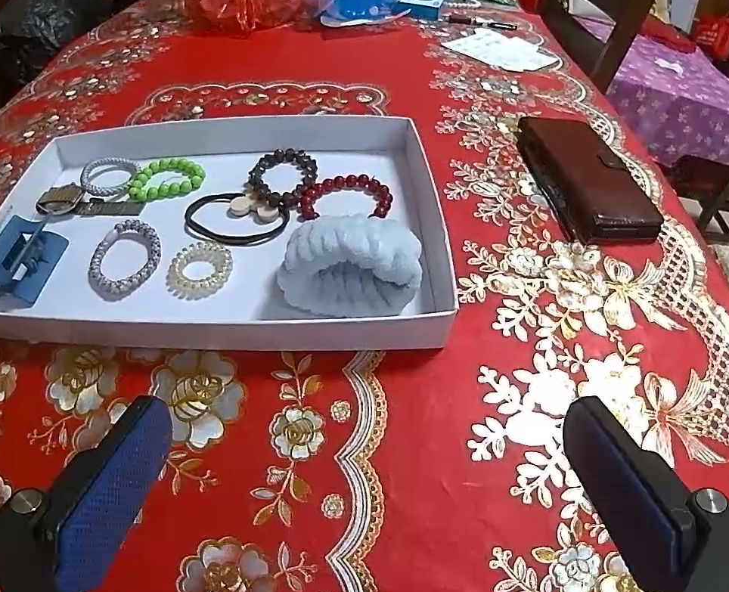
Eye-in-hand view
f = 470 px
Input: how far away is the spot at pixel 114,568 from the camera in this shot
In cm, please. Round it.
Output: about 17 cm
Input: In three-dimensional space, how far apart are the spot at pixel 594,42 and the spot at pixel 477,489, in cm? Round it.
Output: about 78 cm
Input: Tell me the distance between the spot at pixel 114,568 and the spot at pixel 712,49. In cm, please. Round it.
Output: about 346 cm
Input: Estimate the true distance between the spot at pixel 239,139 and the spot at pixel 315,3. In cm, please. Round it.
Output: about 39 cm
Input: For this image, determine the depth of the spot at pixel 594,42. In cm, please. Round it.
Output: about 66 cm
